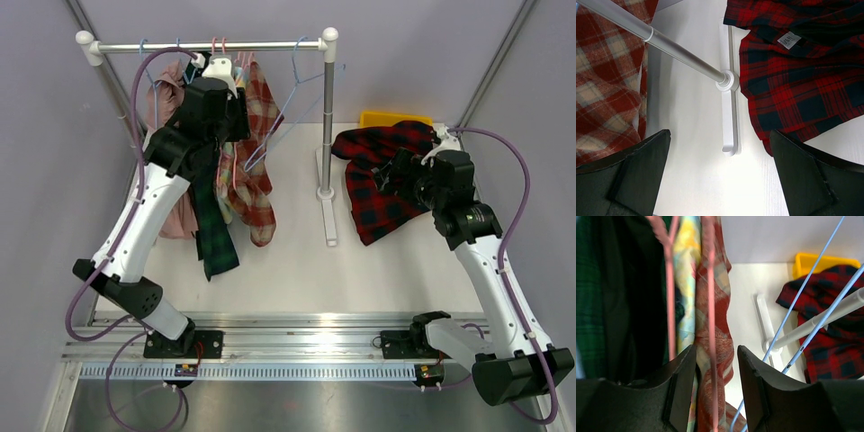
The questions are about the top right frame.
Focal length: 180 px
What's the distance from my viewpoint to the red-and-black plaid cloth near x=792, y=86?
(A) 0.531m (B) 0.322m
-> B
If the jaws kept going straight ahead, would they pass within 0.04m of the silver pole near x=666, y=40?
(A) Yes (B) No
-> B
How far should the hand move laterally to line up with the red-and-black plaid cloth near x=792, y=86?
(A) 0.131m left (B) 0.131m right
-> B
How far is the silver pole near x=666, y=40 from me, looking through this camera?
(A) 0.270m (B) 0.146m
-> A
